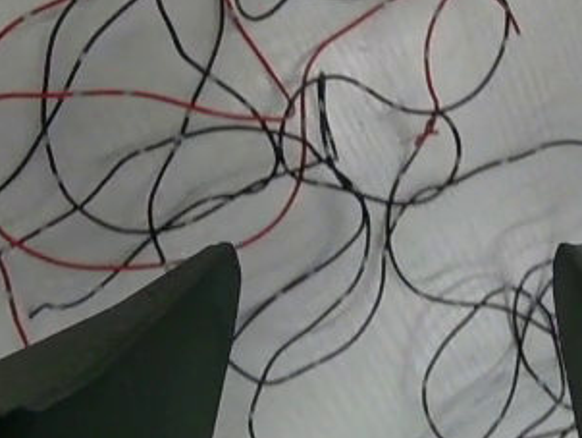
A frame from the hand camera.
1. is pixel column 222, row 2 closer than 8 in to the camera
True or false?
false
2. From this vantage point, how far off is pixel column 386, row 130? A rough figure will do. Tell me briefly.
Estimated at 10 in.
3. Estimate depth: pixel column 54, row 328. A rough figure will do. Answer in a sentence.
I'd estimate 10 in.
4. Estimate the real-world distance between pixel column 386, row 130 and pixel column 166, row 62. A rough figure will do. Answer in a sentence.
I get 3 in.
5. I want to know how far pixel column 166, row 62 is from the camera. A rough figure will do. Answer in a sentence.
It's roughly 10 in from the lens.
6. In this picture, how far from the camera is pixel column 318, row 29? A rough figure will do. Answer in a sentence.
It's 10 in away.
